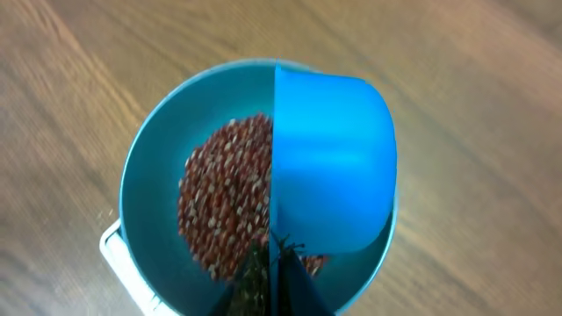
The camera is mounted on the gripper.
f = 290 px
> If you measured from the camera, would pixel (147, 280) or pixel (431, 75) be closer?
pixel (147, 280)
> If you measured from the camera, would pixel (247, 131) or pixel (336, 64) be closer?
pixel (247, 131)
> If you measured from the camera, would pixel (194, 114) or pixel (493, 198) be closer?
pixel (194, 114)
> How far into the scene is pixel (48, 243), counting from the camera, in inches?
around 10.5 inches
> What is the direct line distance between pixel (493, 198) and pixel (48, 243), in inches?
around 16.7 inches
